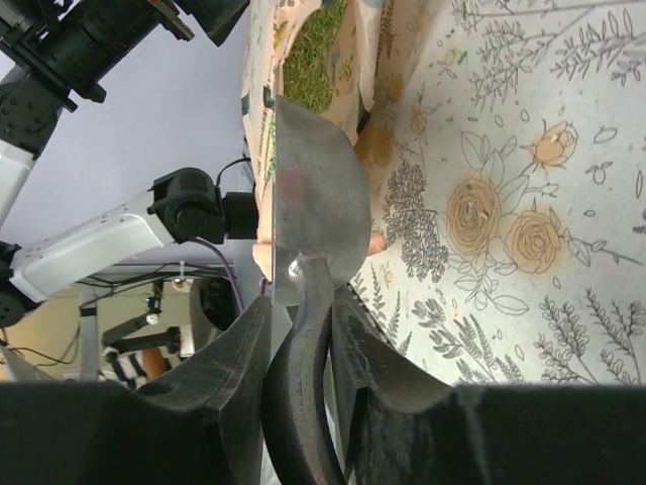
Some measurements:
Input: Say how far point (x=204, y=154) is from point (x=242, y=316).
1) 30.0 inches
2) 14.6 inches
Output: 1) 30.0 inches
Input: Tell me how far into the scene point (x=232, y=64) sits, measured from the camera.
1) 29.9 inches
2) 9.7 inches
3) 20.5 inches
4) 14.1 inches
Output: 1) 29.9 inches
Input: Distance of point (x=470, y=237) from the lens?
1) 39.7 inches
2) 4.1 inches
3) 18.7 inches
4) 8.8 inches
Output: 4) 8.8 inches
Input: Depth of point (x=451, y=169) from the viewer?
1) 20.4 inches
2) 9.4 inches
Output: 2) 9.4 inches
